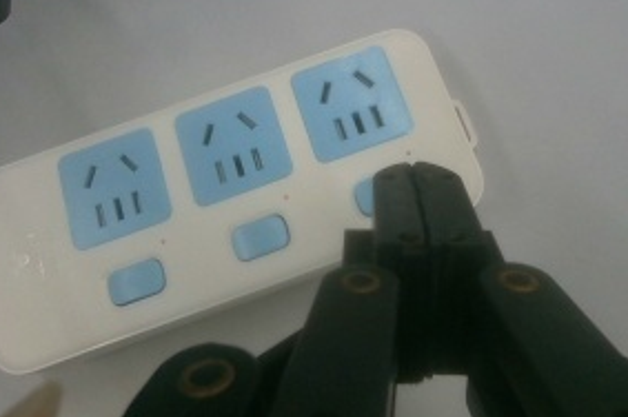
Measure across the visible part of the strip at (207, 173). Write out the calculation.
True span ~ 6.8 cm
Edges: (183, 104), (250, 294)
Apparent span = sqrt((250 - 183)**2 + (294 - 104)**2) = 201 px
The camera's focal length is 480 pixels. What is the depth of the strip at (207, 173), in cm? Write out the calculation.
Depth = focal length * true span / apparent span = 480 * 6.8 / 201 = 16.2 cm
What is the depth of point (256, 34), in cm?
20.2
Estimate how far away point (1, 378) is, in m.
0.175
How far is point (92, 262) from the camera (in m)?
0.154
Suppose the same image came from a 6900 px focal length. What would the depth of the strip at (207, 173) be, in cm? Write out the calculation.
Depth = focal length * true span / apparent span = 6900 * 6.8 / 201 = 233.4 cm
